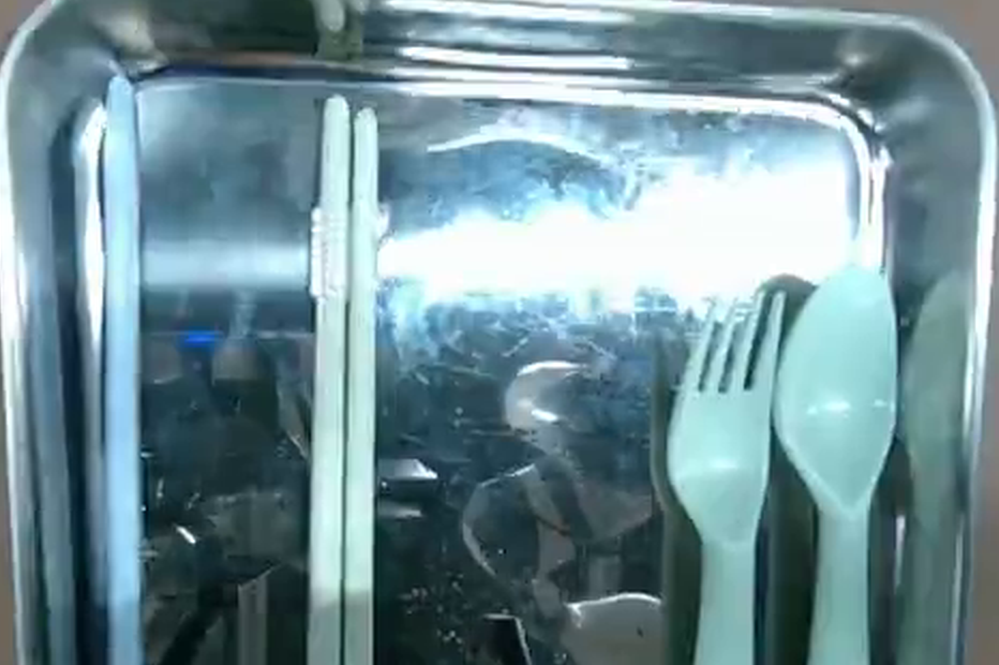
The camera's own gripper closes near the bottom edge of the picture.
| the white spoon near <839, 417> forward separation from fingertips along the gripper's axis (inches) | 1.4 |
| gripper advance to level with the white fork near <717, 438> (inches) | 1.2 |
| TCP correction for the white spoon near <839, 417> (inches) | right 4.2, up 1.6 |
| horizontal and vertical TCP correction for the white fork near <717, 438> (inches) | right 3.0, up 1.4 |
